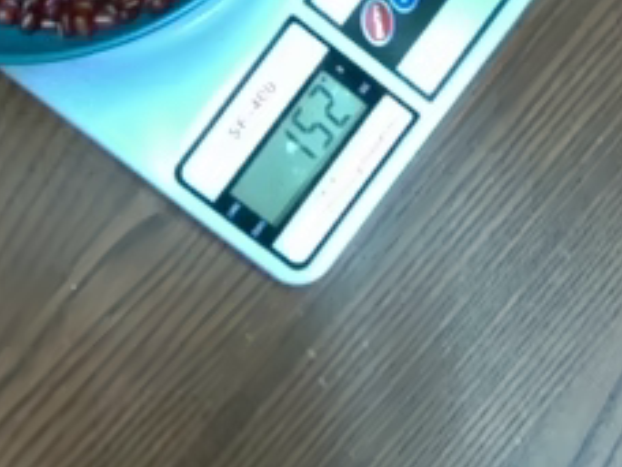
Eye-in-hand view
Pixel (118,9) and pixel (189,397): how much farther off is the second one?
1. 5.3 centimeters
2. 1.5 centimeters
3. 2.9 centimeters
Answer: 1
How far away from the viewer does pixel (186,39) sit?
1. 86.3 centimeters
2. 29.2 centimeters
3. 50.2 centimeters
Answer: 2
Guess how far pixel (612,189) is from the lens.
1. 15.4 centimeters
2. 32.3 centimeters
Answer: 2
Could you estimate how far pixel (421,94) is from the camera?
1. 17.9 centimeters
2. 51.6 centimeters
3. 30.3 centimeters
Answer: 3
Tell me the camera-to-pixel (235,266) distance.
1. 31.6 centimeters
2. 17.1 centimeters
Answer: 1
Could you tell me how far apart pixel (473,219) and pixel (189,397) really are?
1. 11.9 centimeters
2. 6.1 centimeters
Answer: 1
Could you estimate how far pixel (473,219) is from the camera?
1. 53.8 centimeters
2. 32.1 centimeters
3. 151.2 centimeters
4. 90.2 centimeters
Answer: 2
